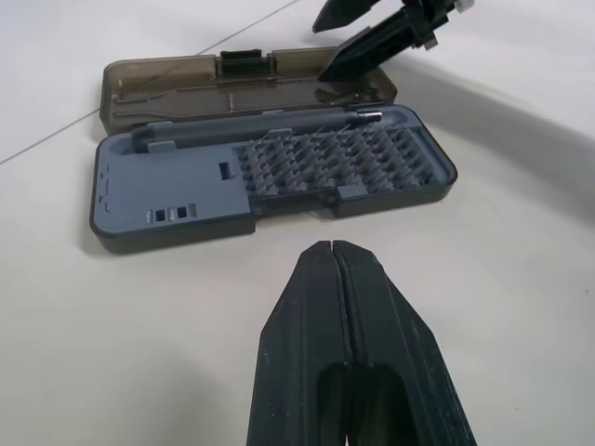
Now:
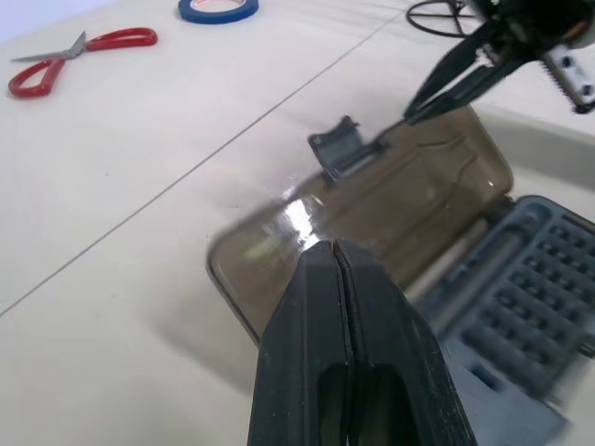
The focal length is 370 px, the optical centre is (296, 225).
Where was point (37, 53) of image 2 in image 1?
out of view
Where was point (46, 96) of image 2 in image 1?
out of view
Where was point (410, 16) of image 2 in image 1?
out of view
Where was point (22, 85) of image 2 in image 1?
out of view
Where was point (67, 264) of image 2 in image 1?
out of view
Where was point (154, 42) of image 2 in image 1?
out of view
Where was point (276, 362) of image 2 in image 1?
on the gripper
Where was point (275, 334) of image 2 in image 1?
on the gripper
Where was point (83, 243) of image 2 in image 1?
out of view
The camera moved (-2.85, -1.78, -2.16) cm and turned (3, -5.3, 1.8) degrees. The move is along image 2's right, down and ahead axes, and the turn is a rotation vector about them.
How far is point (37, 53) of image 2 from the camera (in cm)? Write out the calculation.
Match in image 1: out of view, so can't triangulate
Estimated depth ≈ 44.0 cm
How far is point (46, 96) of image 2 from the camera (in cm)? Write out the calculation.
Match in image 1: out of view, so can't triangulate
Estimated depth ≈ 37.2 cm
